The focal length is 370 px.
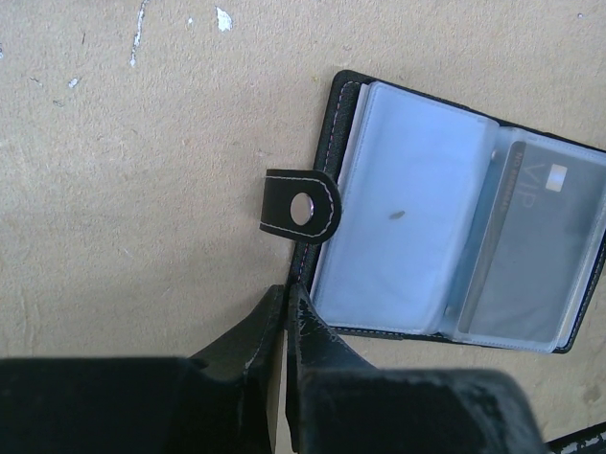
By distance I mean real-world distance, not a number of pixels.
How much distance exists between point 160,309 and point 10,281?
0.05 m

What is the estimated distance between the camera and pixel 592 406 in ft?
0.70

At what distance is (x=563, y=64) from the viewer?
16.3cm

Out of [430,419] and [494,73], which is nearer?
[430,419]

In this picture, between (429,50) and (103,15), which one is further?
(429,50)

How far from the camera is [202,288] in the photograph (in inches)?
5.69

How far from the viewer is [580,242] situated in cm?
17.0

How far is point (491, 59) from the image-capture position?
15.4 centimetres

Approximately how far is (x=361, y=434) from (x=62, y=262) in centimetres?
13.5

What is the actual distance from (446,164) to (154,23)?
0.381ft

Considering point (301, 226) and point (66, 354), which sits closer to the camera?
point (301, 226)

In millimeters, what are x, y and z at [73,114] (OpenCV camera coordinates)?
(-75, -37, 122)

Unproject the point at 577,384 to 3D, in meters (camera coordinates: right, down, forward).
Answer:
(0.157, 0.090, 0.208)

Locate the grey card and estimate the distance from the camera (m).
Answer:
(543, 246), 0.165 m

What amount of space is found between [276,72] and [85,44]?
0.06 meters

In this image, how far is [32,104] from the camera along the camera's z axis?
119mm

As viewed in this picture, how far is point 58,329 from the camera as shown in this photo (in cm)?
13.5

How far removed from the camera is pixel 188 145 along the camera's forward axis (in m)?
0.13
